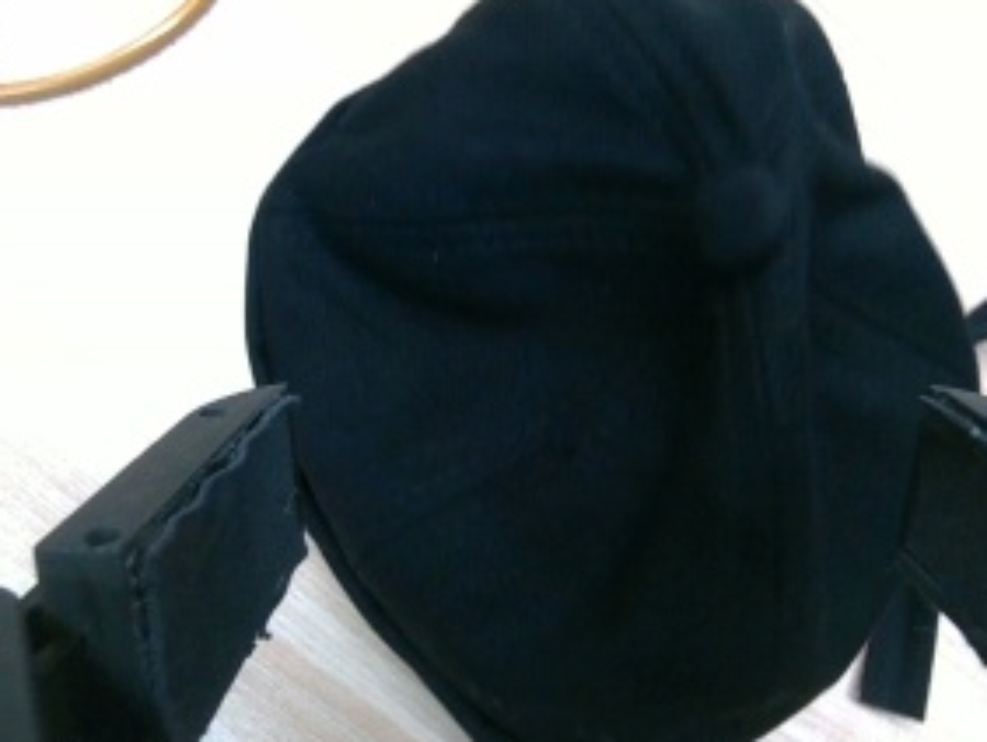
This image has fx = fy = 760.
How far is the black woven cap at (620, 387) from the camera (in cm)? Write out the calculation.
Real size ~ 14.5 cm
Endpoints: (444, 41), (787, 715)
Size in the image = sqrt((787 - 444)**2 + (715 - 41)**2) = 756 px
Distance from the camera = focal length * real size / size in the image = 760 * 14.5 / 756 = 14.6 cm
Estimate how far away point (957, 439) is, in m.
0.08
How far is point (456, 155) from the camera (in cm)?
14.8
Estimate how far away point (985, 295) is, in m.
0.25
